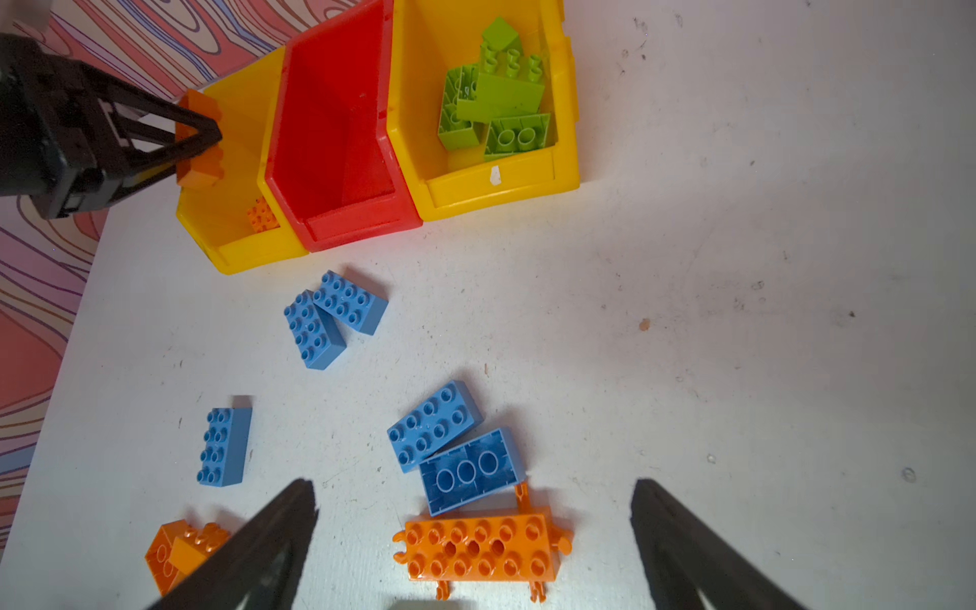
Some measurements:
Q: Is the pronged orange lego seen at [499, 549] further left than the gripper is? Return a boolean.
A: False
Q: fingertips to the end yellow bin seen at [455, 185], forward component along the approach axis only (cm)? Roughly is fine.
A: The end yellow bin seen at [455, 185] is 20 centimetres ahead.
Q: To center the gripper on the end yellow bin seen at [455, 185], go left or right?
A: Left, that's it.
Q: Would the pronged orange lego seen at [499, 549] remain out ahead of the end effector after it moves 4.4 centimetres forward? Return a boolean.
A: True
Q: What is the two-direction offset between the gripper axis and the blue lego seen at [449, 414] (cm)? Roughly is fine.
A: Aligning the claw with the blue lego seen at [449, 414] in the gripper's frame takes 2 centimetres left and 8 centimetres down.
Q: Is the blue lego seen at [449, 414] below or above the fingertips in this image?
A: The blue lego seen at [449, 414] appears above the fingertips in the image.
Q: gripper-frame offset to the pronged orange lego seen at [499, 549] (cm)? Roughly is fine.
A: The hand-frame displacement from the fingertips to the pronged orange lego seen at [499, 549] is 1 centimetre to the right, 13 centimetres down and 6 centimetres forward.
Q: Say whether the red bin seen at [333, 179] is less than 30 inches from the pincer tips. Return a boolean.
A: True
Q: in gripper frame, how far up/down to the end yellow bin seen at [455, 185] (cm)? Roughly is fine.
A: For the arm to point straight at the end yellow bin seen at [455, 185], its up/down shift in the gripper's frame is 5 centimetres up.
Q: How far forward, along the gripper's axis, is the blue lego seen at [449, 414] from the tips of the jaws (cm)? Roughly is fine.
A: About 12 centimetres.
